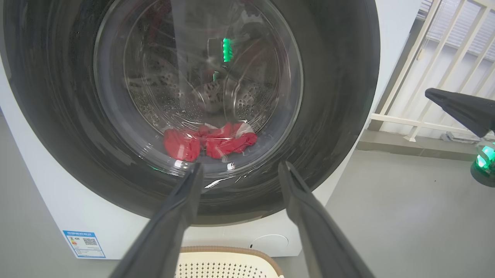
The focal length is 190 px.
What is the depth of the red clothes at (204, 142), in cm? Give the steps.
True size: about 17.8 cm
Edges: (165, 147), (256, 136)
Apparent size = sqrt((256 - 165)^2 + (147 - 136)^2) = 92 px
Distance = focal length * true size / apparent size = 190 * 17.8 / 92 = 36.8 cm
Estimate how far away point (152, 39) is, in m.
0.278
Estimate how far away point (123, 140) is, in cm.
30.0
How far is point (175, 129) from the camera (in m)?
0.382
